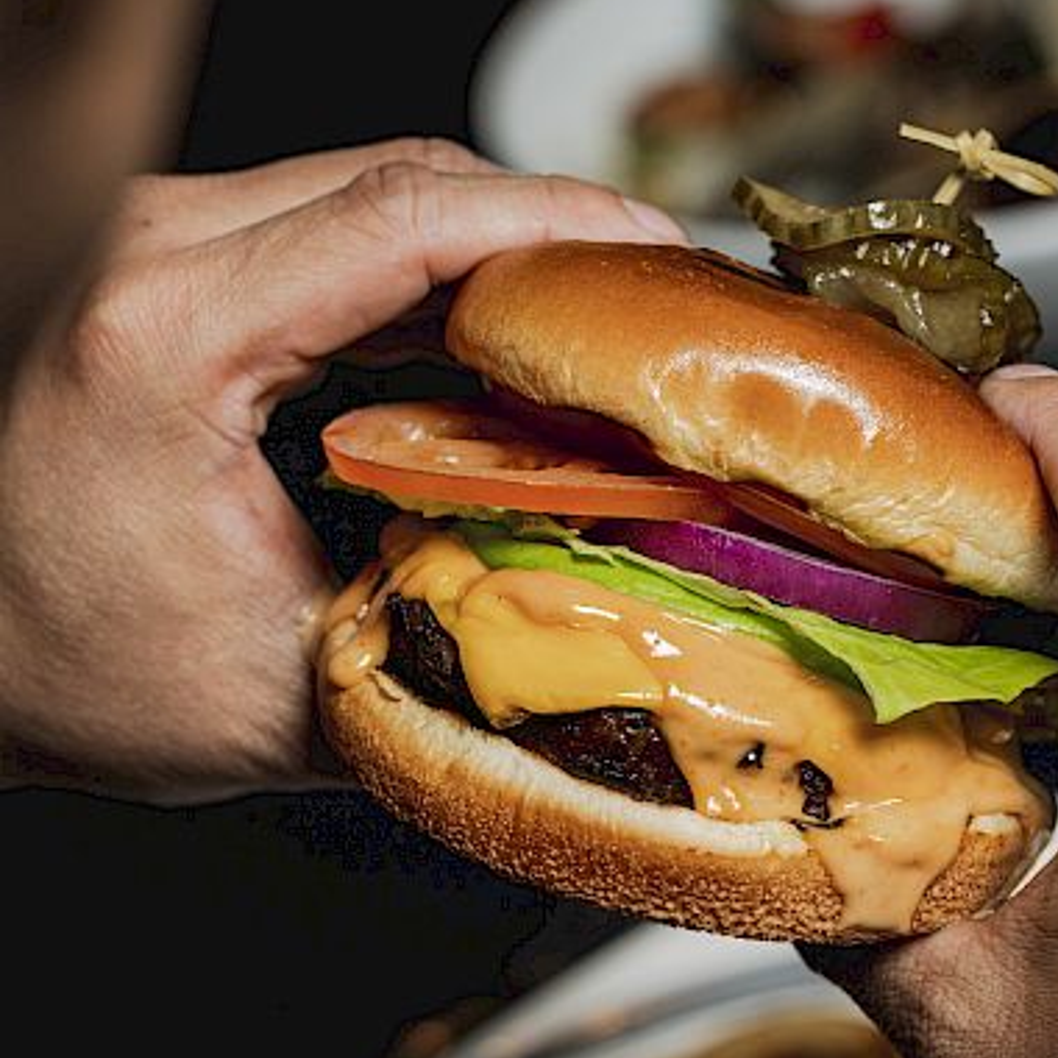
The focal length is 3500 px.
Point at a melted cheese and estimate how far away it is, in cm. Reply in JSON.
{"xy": [708, 714], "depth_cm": 52.7}
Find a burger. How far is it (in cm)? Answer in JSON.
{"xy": [697, 605], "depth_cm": 53.6}
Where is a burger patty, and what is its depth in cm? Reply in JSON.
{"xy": [577, 733], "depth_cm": 53.2}
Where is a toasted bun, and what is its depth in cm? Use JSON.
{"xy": [622, 831], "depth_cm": 52.5}
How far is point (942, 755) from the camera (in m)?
0.543
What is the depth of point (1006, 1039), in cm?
52.2
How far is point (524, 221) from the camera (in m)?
0.566
